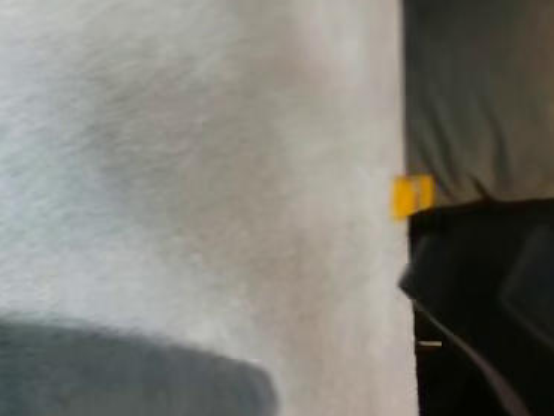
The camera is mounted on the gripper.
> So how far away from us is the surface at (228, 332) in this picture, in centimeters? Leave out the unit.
38.4
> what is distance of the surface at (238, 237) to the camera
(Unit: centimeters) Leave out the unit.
39.4
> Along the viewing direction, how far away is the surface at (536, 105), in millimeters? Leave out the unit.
1072
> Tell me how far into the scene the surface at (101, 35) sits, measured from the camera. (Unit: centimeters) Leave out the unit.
29.9
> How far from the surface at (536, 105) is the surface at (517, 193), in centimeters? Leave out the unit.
10.6
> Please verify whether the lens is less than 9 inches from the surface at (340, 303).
no
